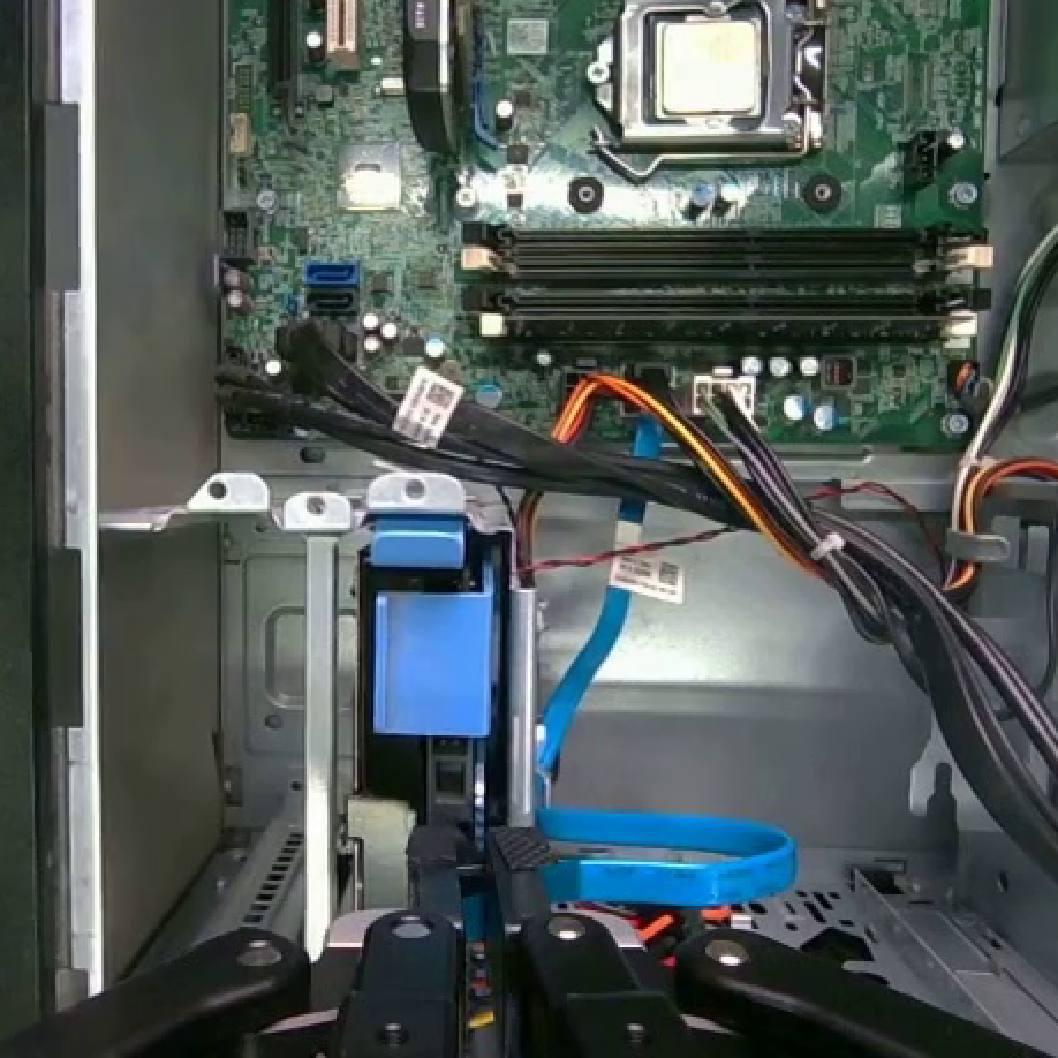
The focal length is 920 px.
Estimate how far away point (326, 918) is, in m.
0.174
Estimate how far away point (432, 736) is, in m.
0.171
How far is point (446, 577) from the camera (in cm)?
16.8
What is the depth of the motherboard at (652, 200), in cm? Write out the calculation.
Real span ≈ 24.5 cm
Opposite edges: (224, 200), (983, 200)
Span in pixels = 983 − 224 = 759 px
Distance = focal length × real span / span in pixels = 920 × 24.5 / 759 = 29.7 cm
